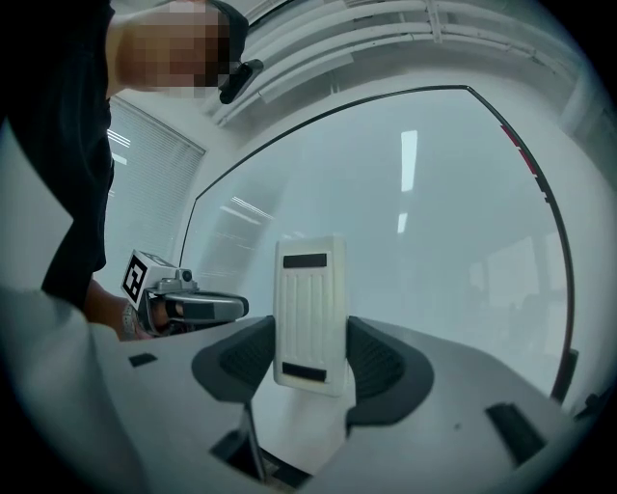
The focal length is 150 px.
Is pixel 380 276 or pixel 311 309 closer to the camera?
pixel 311 309

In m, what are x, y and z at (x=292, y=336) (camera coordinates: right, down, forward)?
(-0.012, 0.064, 0.093)

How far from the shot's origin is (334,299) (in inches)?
3.59

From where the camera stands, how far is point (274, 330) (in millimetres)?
94

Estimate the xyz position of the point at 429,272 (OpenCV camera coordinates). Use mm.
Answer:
(154, 34, 154)

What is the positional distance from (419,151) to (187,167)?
1528mm

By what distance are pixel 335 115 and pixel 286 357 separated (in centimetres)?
47.2

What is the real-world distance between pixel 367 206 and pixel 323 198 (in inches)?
3.32

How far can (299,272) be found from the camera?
99 mm

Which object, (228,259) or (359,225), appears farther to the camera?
(228,259)

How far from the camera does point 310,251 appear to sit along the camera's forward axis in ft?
0.33

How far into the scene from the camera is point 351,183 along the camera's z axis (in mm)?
238

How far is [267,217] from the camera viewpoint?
329 millimetres

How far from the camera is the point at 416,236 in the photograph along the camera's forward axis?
0.17 m

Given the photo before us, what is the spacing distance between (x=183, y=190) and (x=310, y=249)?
1398 millimetres

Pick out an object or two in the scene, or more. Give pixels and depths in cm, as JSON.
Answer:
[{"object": "white eraser", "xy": [308, 312], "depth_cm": 9.3}, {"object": "whiteboard", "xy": [442, 223], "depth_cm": 15.5}]

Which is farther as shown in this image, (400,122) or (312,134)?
(312,134)

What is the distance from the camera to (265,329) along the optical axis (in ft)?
0.28
